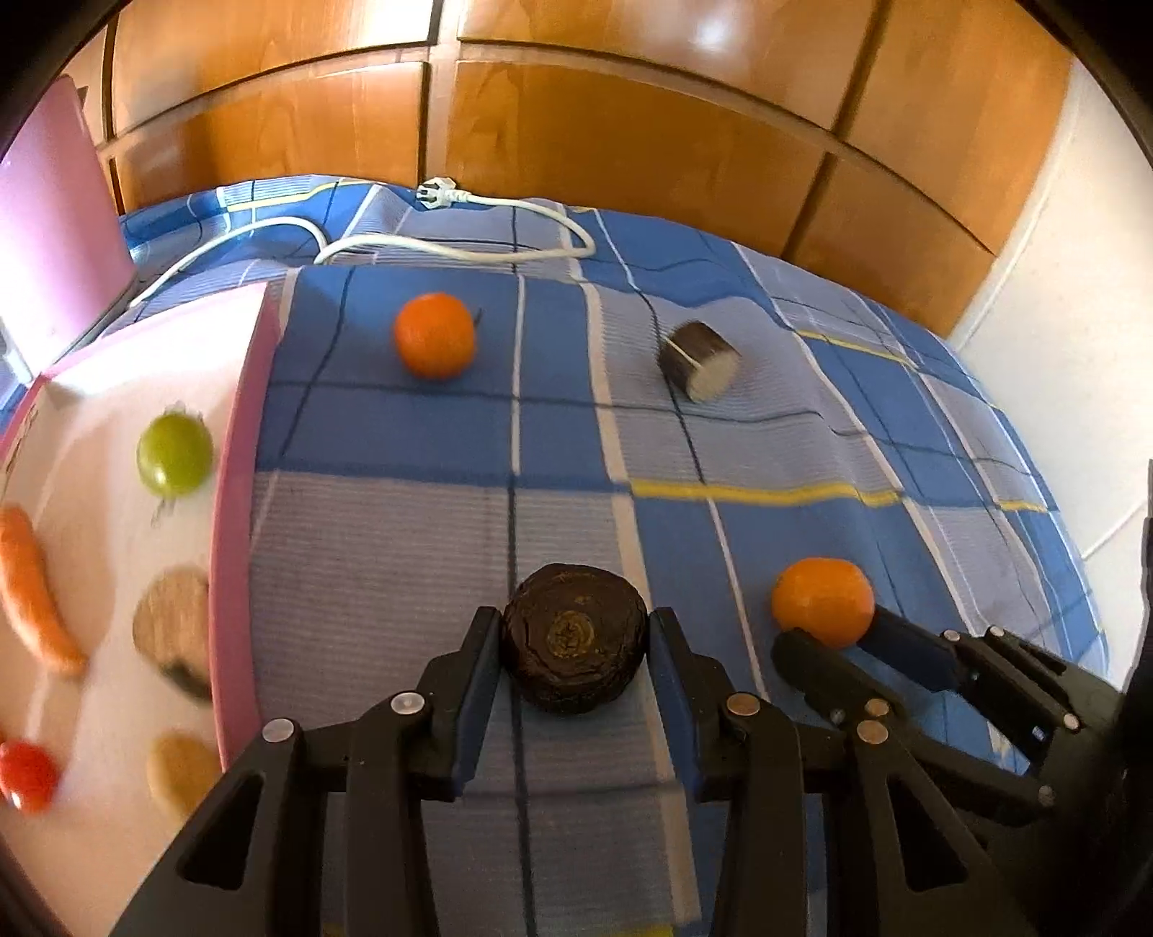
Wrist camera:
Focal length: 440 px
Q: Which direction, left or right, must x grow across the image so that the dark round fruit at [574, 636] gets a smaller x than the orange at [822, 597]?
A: right
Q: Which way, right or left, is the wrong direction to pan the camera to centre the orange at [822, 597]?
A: left
